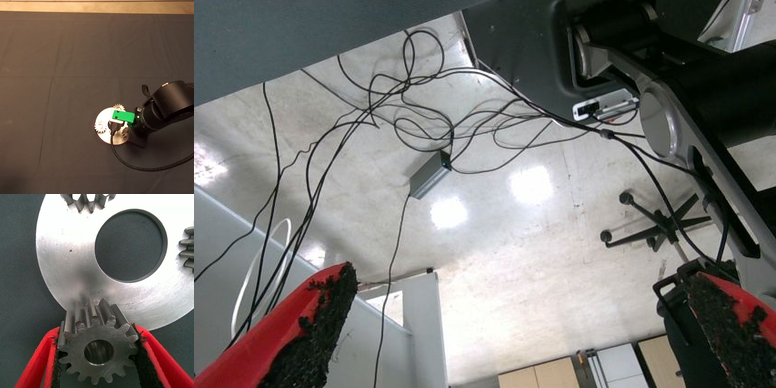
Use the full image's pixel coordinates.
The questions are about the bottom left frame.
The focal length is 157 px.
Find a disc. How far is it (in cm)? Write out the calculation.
Pixel: (73, 270)
Edge pixels: (38, 262), (184, 262)
Apparent size = 184 - 38 = 146 px
Physical size ≈ 10.4 cm
Distance from the camera = focal length · physical size / apparent size = 157 · 10.4 / 146 = 11.2 cm
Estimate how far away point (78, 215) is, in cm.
10.4
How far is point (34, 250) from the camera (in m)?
0.121
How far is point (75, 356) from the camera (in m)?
0.079
